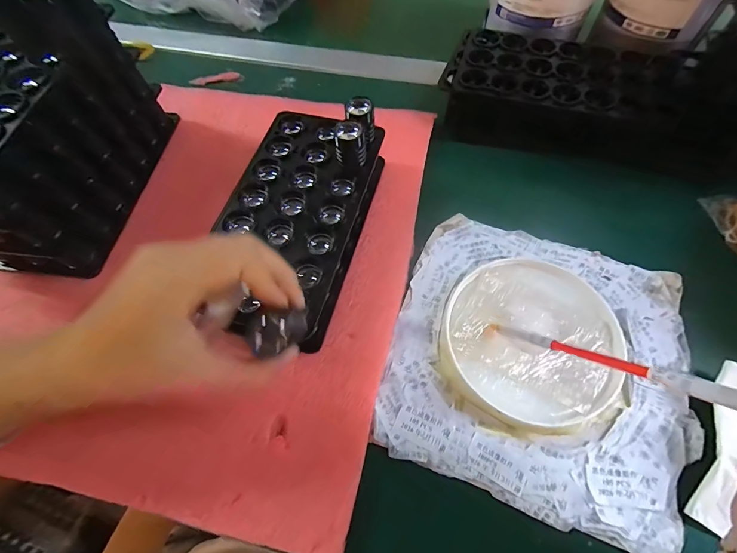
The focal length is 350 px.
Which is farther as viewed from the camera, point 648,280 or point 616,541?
point 648,280

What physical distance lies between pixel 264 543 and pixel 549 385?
202 millimetres

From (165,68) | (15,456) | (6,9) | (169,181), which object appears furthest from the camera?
(165,68)

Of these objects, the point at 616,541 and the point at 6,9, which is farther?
the point at 6,9

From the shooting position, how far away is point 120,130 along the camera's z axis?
1.012 feet

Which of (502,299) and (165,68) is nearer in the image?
(502,299)

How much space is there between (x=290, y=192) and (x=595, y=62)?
12.18 inches

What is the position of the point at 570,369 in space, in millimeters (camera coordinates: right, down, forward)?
(137, 63, 237)

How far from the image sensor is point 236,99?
38.1 centimetres

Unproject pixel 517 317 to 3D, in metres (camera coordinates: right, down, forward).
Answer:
(0.107, 0.029, 0.252)

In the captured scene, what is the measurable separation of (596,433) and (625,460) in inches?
0.79

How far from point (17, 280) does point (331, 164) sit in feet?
0.93

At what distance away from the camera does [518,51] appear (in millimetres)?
344

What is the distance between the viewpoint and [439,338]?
0.860ft

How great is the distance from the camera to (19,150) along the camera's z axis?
0.22 meters

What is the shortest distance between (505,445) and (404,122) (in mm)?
311

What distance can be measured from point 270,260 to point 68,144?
0.21 meters

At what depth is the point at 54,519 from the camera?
79.7 centimetres

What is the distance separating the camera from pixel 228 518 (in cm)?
21.0

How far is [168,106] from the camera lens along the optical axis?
1.159 ft

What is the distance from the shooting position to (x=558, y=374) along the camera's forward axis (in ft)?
0.78

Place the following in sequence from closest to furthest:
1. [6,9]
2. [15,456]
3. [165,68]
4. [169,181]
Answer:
1. [15,456]
2. [6,9]
3. [169,181]
4. [165,68]

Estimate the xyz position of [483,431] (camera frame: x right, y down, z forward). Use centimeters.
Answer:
(7.7, 10.3, 23.4)
